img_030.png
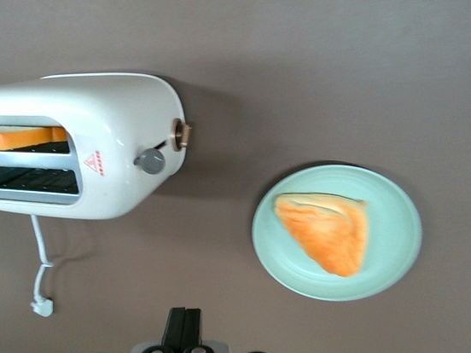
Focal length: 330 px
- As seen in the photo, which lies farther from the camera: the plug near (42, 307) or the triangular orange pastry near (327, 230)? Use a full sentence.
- Of the pair the plug near (42, 307) and the triangular orange pastry near (327, 230), the one farther out is the plug.
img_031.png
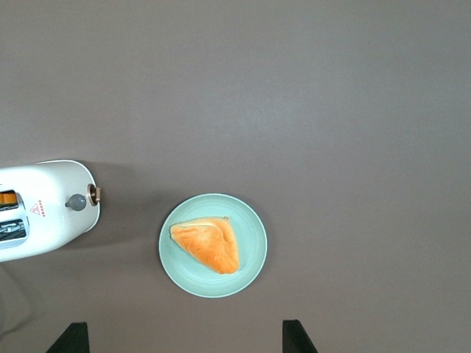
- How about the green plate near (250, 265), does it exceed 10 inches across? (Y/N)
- N.
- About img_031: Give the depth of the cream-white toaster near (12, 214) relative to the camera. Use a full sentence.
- The range from the camera to the cream-white toaster near (12, 214) is 17.9 inches.
